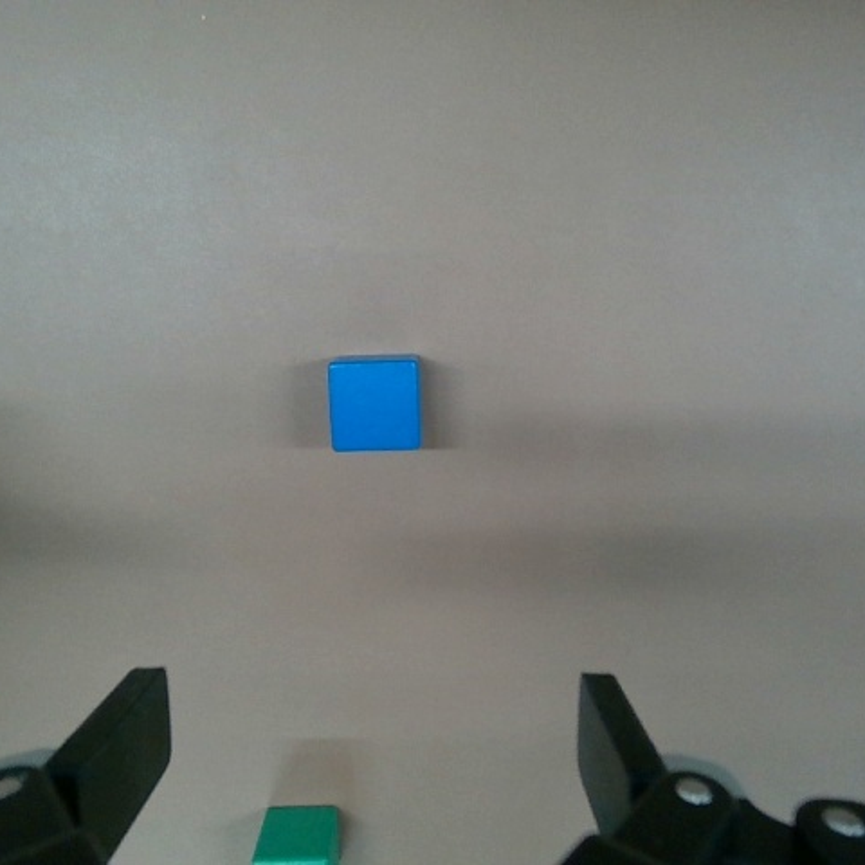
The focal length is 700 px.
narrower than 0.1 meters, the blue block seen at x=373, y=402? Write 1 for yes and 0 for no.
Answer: 1
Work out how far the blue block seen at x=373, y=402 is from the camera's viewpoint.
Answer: 38.2 centimeters.
